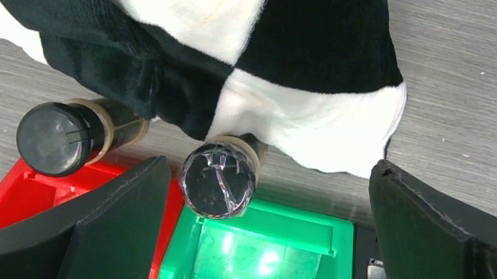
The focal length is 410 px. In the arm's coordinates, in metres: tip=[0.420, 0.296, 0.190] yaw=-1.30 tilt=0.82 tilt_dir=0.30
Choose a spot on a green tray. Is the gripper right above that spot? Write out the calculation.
Green tray: pixel (294, 219)
Spot straight below the gripper: (274, 135)
Error right in the image ~ 0.014 m
Error up in the image ~ -0.062 m
Image right, in the arm's axes = (cos(yaw), sin(yaw)) = (cos(-1.30), sin(-1.30)) = (0.267, -0.964)
Image up, in the arm's axes = (-sin(yaw), cos(yaw)) = (0.964, 0.267)
Move = error right * image right + error up * image up = 0.014 * (0.267, -0.964) + (-0.062) * (0.964, 0.267) = (-0.056, -0.030) m
New position = tip + move = (0.420, 0.296) + (-0.056, -0.030) = (0.364, 0.266) m
Length of the move = sqrt((-0.056)**2 + (-0.030)**2) = 0.064 m
Lined up (within 0.02 m)? 0.064 >= 0.02, so no
